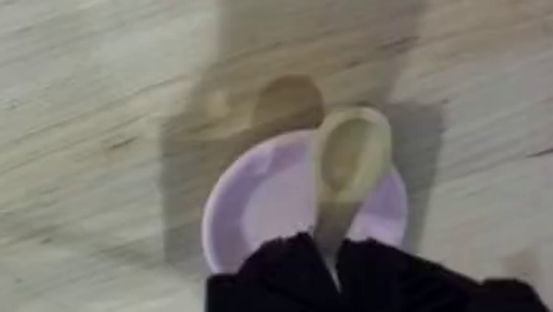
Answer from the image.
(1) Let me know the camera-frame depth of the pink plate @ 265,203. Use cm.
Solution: approx. 22.1 centimeters
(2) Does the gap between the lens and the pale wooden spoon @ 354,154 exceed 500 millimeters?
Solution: no
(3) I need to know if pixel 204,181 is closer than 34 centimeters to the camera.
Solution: yes
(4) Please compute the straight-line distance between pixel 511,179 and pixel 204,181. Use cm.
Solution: approx. 12.4 centimeters
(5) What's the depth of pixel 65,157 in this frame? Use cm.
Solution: approx. 20.1 centimeters
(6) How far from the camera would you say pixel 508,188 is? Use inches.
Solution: approx. 9.7 inches
